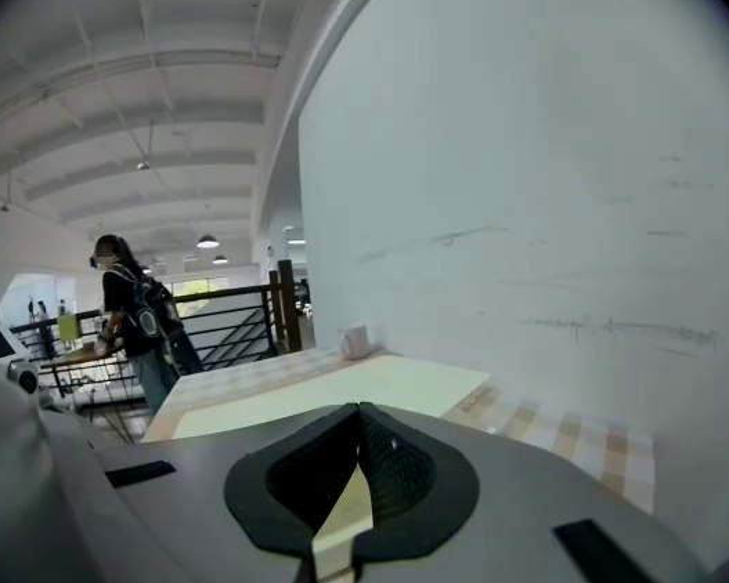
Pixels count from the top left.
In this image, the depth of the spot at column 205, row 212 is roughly 14.6 feet.
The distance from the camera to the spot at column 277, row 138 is 5.3 feet.
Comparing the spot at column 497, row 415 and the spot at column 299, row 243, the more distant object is the spot at column 299, row 243.
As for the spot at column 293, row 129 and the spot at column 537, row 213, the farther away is the spot at column 293, row 129.
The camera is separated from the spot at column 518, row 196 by 0.9 feet.
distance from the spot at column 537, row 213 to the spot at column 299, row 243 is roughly 16.7 feet
